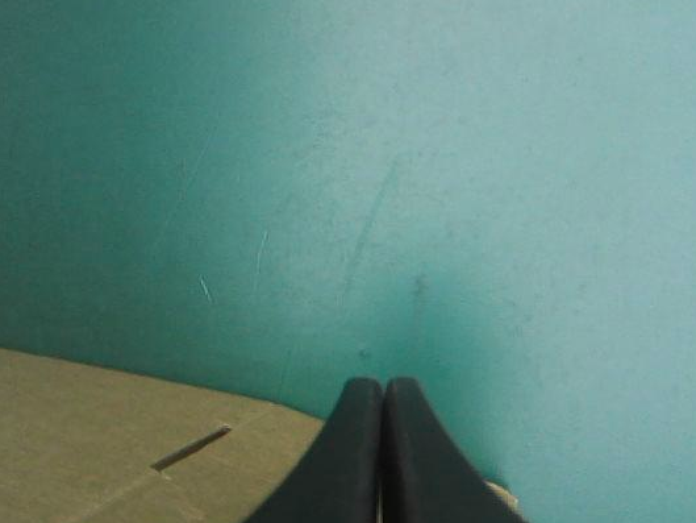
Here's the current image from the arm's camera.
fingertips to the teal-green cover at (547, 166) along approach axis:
16.9 centimetres.
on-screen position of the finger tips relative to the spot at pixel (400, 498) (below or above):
Above.
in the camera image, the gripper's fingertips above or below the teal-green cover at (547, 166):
Below.
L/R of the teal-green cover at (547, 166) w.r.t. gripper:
Right.
